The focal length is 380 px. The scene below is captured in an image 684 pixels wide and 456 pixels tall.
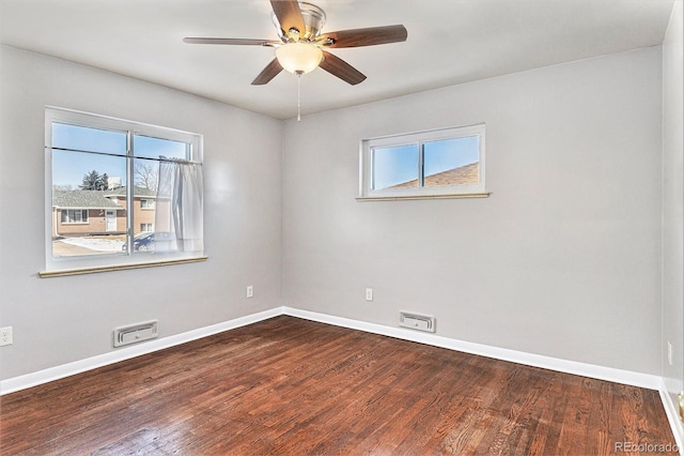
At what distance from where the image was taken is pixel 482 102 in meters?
3.25

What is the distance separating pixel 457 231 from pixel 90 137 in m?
3.13

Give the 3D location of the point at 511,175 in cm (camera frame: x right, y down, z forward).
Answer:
(138, -43, 311)

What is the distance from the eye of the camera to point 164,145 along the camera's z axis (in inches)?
139

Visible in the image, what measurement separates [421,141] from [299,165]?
1.50 m

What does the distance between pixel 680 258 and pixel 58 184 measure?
3.95 meters

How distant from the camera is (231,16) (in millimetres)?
2193

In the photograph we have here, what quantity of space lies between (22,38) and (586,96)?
384 centimetres

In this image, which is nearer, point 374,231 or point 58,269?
point 58,269

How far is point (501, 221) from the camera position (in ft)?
10.4

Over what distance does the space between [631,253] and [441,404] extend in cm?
168

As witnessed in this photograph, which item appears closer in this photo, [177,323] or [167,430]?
[167,430]

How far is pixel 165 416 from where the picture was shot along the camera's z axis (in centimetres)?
226

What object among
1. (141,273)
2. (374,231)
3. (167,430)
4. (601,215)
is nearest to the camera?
(167,430)

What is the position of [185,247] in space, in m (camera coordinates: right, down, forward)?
(-1.50, 0.19, 3.66)

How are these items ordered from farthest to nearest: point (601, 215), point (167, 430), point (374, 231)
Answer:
1. point (374, 231)
2. point (601, 215)
3. point (167, 430)

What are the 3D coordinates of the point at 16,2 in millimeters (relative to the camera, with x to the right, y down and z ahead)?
(-1761, -1218, 2068)

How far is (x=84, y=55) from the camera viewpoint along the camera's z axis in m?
2.72

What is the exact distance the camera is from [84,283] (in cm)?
295

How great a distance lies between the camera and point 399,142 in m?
3.83

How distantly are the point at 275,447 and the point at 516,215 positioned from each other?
95.3 inches

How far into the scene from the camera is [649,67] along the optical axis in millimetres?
2586

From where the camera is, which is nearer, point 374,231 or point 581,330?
point 581,330
